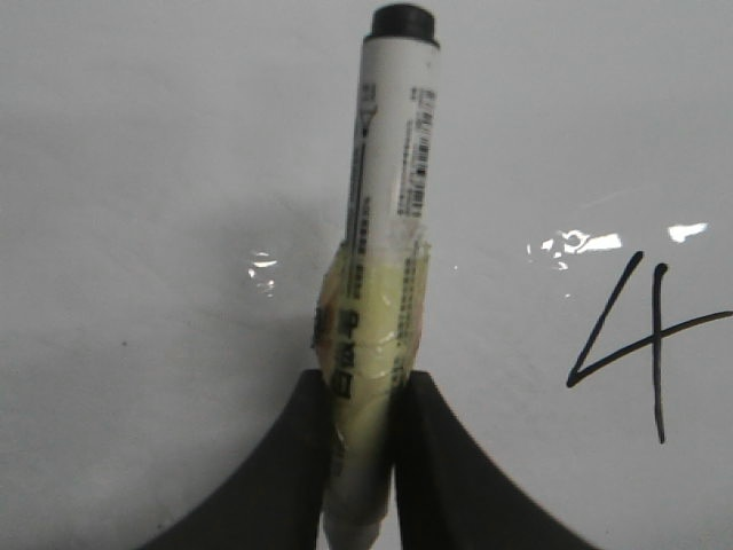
the spot at (85, 339) vs the spot at (502, 390) farther: the spot at (502, 390)
the marker depth: 3.9 in
